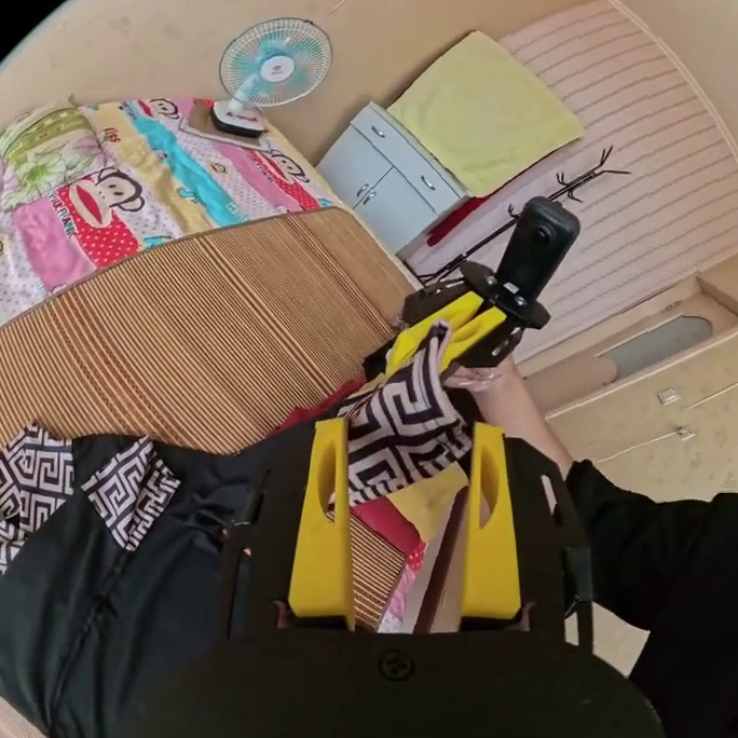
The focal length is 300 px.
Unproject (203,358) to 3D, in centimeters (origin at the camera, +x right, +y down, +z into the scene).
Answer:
(-28.2, -2.7, 48.8)

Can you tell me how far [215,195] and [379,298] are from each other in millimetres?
552

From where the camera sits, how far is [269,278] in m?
0.68

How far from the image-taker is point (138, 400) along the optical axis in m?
0.39

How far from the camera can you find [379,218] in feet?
6.74

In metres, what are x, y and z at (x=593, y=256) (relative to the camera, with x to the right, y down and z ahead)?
(1.664, -0.960, 1.892)

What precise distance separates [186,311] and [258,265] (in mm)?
222

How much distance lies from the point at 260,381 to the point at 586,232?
2432 mm

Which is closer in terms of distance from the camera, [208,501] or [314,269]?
[208,501]

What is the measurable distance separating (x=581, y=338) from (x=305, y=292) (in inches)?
98.54

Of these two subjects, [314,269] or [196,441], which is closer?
[196,441]

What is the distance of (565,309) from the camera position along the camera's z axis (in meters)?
2.21

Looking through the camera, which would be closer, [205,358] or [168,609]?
[168,609]

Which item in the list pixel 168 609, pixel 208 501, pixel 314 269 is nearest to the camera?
pixel 168 609

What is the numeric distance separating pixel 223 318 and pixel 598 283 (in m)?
2.57

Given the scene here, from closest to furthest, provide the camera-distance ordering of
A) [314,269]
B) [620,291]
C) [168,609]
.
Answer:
[168,609] < [314,269] < [620,291]

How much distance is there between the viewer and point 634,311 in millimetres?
1899

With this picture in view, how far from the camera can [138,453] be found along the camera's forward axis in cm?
32.6

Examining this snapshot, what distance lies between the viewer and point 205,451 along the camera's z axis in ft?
1.36

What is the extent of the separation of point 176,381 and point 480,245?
2.25m

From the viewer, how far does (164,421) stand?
1.311 feet

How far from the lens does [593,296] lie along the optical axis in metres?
2.04

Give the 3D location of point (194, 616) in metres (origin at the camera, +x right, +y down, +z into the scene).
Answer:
(-0.242, 0.297, 0.272)
